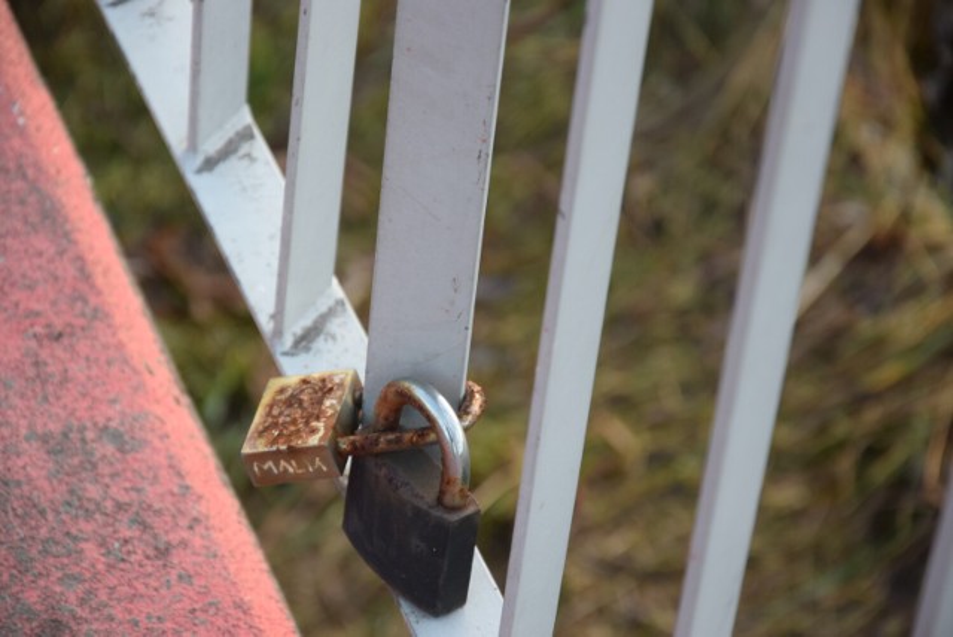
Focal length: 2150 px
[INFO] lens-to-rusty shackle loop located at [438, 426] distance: 54.5 cm
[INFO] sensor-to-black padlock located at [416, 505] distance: 56.0 cm
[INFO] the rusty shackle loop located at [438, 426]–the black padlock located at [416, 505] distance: 2.7 cm
